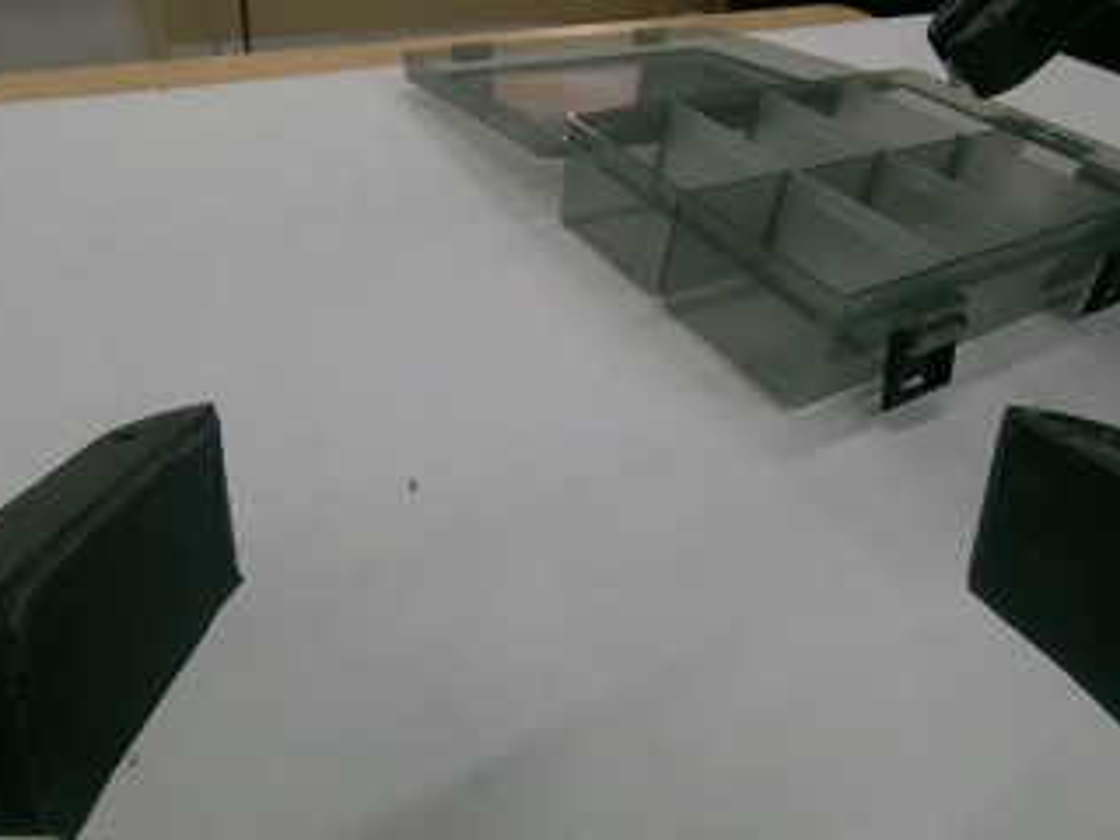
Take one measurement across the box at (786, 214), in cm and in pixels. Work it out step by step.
True size ≈ 30.0 cm
Endpoints: (406, 72), (1041, 310)
Size in pixels = sqrt((1041 - 406)^2 + (310 - 72)^2) = 678 px
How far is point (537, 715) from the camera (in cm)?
15.0
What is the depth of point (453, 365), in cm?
22.6
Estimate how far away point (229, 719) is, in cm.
14.5
